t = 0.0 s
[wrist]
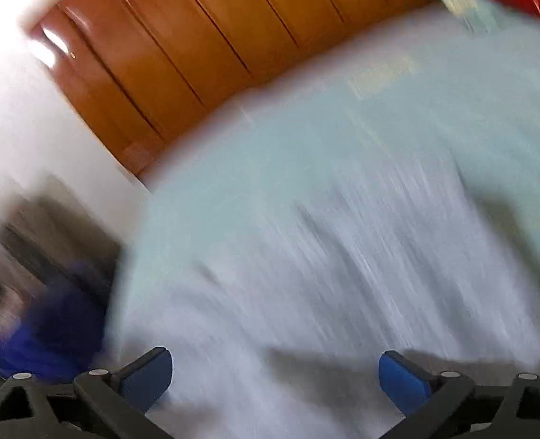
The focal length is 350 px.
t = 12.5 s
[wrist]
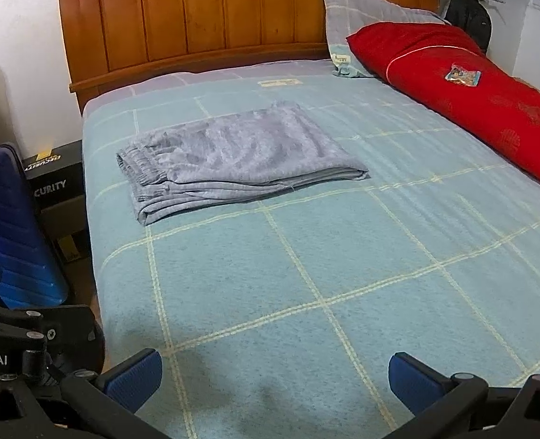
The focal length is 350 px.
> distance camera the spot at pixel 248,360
Approx. 262 mm.
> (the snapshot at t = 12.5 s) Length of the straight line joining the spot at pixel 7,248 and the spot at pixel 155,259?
Approx. 694 mm.
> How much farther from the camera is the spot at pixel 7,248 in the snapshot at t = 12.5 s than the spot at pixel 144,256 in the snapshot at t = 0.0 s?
202 mm.
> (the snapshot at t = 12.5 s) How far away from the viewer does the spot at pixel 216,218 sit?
Approx. 406 mm.
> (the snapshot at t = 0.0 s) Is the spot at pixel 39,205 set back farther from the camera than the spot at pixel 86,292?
Yes.
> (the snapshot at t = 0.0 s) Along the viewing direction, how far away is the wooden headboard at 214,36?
Approx. 738 mm.
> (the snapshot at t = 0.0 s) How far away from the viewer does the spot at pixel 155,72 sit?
Approx. 767 mm.
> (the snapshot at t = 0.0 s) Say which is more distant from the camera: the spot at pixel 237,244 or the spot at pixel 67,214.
The spot at pixel 67,214.
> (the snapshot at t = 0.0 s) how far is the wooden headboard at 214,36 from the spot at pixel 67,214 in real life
Approx. 735 mm.
